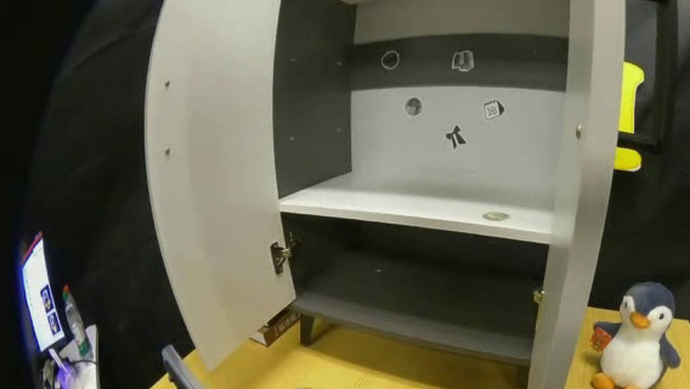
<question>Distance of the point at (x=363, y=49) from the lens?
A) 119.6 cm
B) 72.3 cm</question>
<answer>B) 72.3 cm</answer>
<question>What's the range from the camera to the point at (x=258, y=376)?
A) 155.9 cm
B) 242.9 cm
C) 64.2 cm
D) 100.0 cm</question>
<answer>C) 64.2 cm</answer>
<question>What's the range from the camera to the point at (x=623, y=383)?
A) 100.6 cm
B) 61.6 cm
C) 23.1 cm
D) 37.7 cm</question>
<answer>D) 37.7 cm</answer>
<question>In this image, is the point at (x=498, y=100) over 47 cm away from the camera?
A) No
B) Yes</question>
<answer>B) Yes</answer>
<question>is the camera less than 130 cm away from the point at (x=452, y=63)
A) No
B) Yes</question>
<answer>B) Yes</answer>
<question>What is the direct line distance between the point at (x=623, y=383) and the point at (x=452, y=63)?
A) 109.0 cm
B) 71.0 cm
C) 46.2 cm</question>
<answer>B) 71.0 cm</answer>
